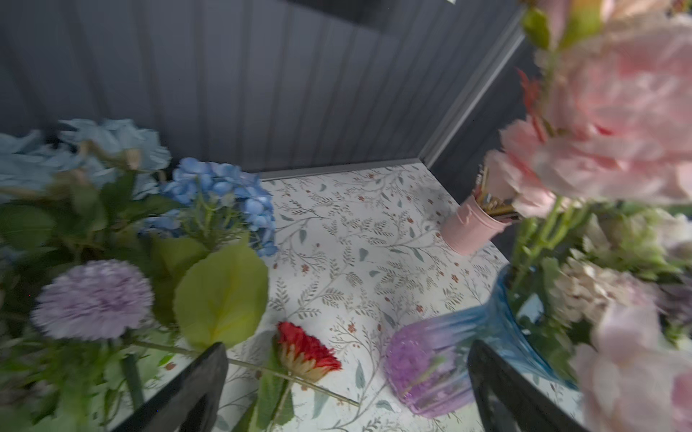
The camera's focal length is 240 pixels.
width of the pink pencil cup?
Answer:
My estimate is 10.7 centimetres.
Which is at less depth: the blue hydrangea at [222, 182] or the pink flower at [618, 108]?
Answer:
The pink flower is nearer.
